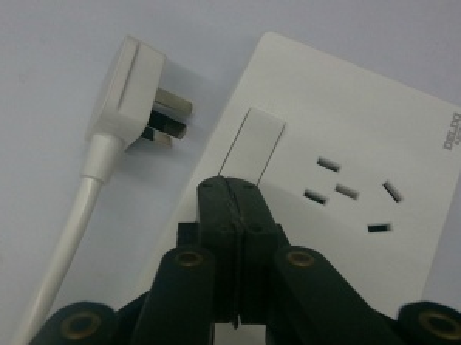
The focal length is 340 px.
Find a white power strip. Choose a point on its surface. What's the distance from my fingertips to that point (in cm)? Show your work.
Where the fingertips would meet: at (222, 204), depth ~ 11.2 cm
White power strip: at (347, 143), depth ~ 11.8 cm
Ahead = object depth - fingertip depth = 11.8 - 11.2 = 0.6 cm
Right of the fingertips ~ 4.4 cm
Down from the fingertips ~ -2.1 cm
Distance = sqrt(ahead**2 + right**2 + down**2) = sqrt(0.6**2 + 4.4**2 + (-2.1)**2) = 4.9 cm
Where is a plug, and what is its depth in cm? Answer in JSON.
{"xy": [124, 119], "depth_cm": 11.2}
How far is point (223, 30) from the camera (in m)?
0.158
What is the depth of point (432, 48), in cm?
15.3
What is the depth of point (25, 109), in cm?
15.1
